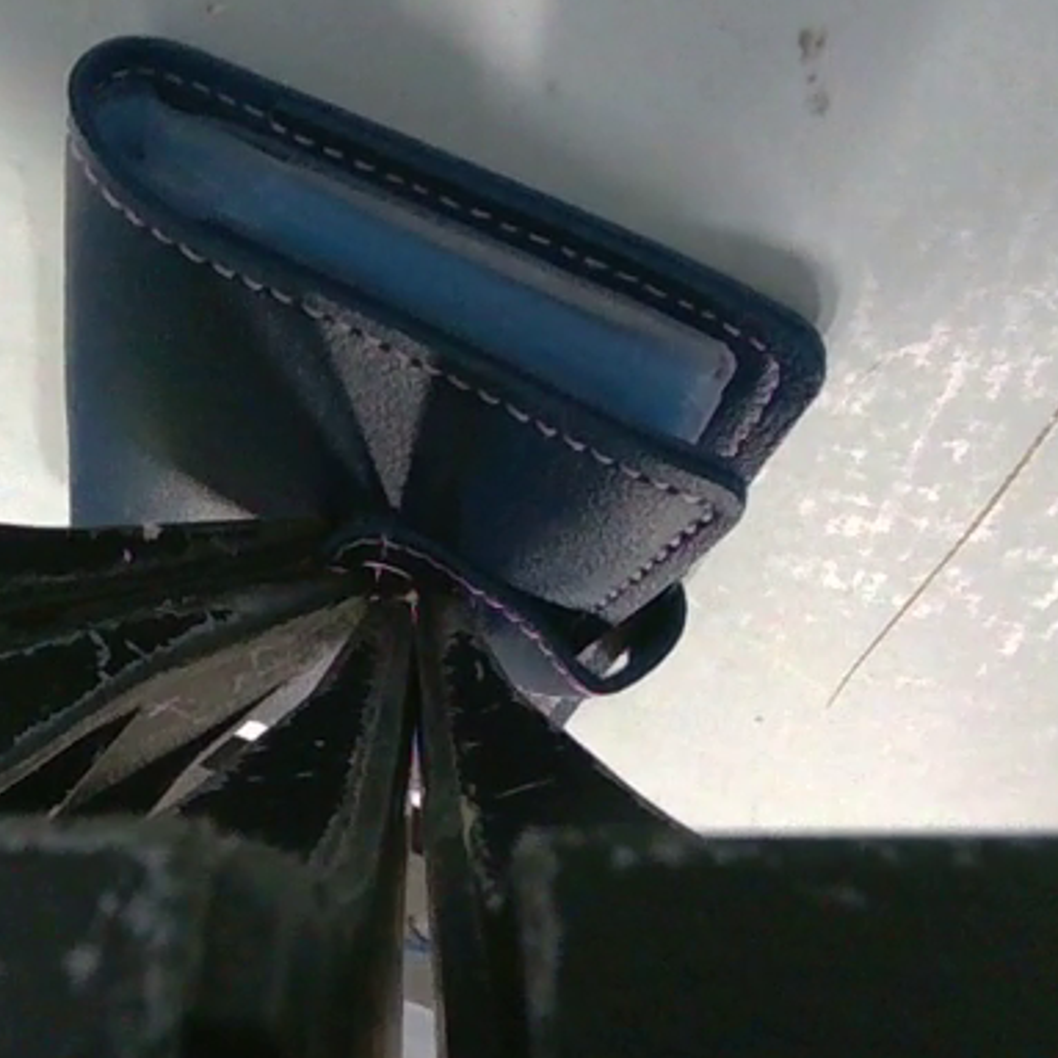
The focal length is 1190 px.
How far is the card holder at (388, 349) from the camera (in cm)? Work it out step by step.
Real span ≈ 7.5 cm
Edge pixels: (67, 258), (727, 527)
Apparent span = √((727 − 67)² + (527 − 258)²) = 713 px
Depth = focal length × real span ÷ apparent span = 1190 × 7.5 ÷ 713 = 12.5 cm
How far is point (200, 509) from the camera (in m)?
0.150
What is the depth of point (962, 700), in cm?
14.6
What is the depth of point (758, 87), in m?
0.094
